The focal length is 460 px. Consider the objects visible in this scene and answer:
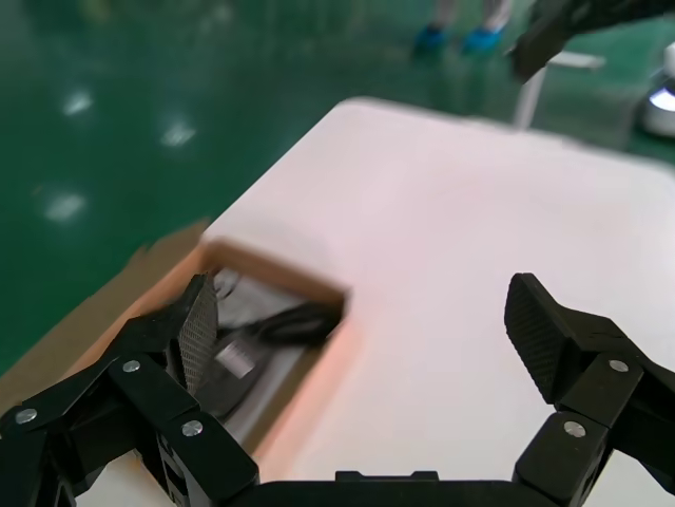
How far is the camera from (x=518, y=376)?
0.457m

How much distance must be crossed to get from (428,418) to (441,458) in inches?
1.48

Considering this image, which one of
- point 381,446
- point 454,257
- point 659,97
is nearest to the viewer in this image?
point 381,446

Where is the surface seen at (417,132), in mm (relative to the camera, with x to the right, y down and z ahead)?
(133, -202, 772)

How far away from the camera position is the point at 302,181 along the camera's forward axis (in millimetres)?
685

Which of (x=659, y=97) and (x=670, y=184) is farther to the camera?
(x=659, y=97)

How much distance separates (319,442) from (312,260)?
0.228m

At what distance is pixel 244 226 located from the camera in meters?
0.617

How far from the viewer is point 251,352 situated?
0.476m

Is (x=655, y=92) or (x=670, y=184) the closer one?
(x=670, y=184)

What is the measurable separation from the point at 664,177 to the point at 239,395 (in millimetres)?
676

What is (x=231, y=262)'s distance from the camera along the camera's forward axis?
21.64 inches

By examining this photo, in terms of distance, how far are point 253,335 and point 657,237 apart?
52.5 centimetres

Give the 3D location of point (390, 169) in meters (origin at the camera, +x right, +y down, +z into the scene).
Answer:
(0.081, -0.128, 0.702)

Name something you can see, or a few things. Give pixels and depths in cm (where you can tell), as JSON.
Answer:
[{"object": "box", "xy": [235, 259], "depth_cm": 54.3}, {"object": "cable", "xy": [300, 323]}]

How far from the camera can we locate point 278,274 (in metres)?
0.526

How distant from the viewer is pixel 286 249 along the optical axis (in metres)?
0.584

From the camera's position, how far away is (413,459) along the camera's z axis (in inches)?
15.75
